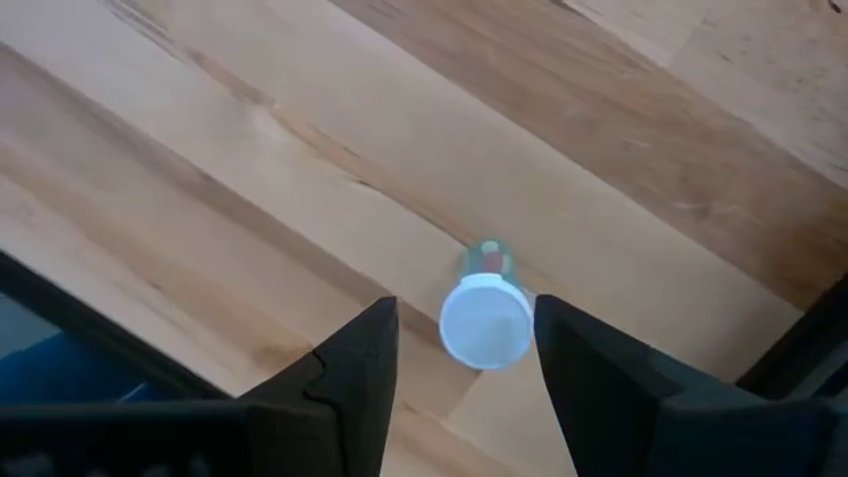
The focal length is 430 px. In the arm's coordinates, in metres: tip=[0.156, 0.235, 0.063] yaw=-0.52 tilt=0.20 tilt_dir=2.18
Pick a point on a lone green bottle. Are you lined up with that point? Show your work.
Lone green bottle: pixel (486, 322)
Where the gripper would land: (477, 297)
Offset right in the picture ≈ 0.003 m
Offset up in the picture ≈ -0.007 m
Picture right, in the arm's axes = (cos(yaw), sin(yaw)) = (cos(-0.52), sin(-0.52)) = (0.868, -0.497)
Picture up, in the arm's axes = (-sin(yaw), cos(yaw)) = (0.497, 0.868)
Move = offset right * picture right + offset up * picture up = 0.003 * (0.868, -0.497) + (-0.007) * (0.497, 0.868) = (-0.001, -0.008) m
New position = tip + move = (0.156, 0.235) + (-0.001, -0.008) = (0.155, 0.227) m
Length of the move = sqrt((-0.001)^2 + (-0.008)^2) = 0.008 m
Lined up (within 0.02 m)? 0.008 < 0.02, so yes
